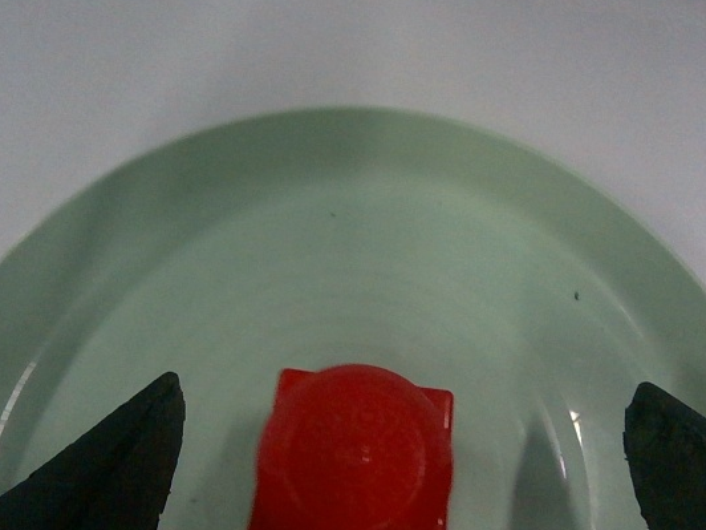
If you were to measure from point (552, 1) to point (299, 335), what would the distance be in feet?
0.555

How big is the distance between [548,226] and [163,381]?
106 mm

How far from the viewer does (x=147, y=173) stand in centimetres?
13.6

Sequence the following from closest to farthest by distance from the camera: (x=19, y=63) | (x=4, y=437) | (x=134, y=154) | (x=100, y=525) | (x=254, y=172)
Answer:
(x=100, y=525), (x=4, y=437), (x=254, y=172), (x=134, y=154), (x=19, y=63)

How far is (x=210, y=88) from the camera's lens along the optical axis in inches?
7.19

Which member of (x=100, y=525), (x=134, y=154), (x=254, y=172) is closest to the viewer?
(x=100, y=525)

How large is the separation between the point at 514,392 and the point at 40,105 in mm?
176

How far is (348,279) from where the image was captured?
0.468 feet

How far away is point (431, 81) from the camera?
0.605 ft

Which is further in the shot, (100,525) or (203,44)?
(203,44)

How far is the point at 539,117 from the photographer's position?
0.176 m

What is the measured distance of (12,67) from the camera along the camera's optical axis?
18.8cm

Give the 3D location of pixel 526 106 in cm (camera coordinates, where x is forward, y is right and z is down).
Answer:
(17.9, 5.9, -5.4)

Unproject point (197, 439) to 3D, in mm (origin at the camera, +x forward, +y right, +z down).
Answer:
(123, -37, 41)

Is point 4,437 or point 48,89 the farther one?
point 48,89

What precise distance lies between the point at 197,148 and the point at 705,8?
20.5 cm

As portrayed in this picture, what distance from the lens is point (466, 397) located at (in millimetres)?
127

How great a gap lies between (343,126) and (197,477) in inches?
3.84

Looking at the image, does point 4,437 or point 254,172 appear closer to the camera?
point 4,437

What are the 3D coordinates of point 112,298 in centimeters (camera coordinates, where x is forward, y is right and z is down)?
(13.5, -6.2, 0.8)

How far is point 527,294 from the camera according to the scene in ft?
0.460

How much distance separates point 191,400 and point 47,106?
4.71 inches

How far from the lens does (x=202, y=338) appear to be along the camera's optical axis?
5.31 inches
